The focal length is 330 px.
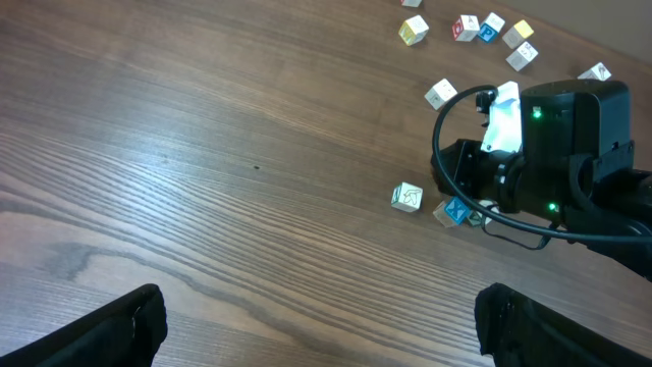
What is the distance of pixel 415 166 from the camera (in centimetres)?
48.7

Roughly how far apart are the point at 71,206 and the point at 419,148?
0.46 metres

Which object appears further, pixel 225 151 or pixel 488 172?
pixel 225 151

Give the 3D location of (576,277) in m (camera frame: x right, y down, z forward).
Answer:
(0.369, 0.139, 0.486)

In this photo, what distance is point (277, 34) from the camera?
0.51 m

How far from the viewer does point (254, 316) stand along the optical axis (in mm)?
394

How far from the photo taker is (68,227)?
38.3 centimetres

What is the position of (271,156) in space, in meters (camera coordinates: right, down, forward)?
(-0.076, -0.038, 0.452)

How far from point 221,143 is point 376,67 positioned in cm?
26.6

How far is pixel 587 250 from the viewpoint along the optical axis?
19.74 inches

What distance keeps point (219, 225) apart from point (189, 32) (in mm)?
290

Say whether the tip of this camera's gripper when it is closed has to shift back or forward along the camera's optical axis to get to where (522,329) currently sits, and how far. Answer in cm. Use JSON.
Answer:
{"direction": "back", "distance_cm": 1.7}

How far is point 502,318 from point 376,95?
457 mm

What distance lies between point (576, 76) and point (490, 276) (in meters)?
0.42

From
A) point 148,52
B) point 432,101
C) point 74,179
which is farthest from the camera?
point 432,101

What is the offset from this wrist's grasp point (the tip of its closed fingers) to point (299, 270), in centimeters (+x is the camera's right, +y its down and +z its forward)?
(-3.5, 7.5, 32.3)

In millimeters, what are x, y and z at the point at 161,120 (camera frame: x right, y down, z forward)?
(-220, -84, 437)

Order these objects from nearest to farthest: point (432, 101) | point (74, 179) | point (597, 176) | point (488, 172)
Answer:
point (597, 176), point (488, 172), point (74, 179), point (432, 101)

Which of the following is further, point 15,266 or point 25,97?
point 25,97

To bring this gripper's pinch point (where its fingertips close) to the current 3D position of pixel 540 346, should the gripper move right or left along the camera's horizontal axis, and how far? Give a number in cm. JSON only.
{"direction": "right", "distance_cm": 4.8}

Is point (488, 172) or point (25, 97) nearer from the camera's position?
point (488, 172)

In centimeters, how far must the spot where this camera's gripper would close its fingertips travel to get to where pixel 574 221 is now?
26.1

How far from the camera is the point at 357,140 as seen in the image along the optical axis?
482 mm

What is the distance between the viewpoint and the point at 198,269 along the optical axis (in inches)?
15.63

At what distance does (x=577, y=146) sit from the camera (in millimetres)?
259

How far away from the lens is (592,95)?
239mm

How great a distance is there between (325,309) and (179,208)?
221 millimetres
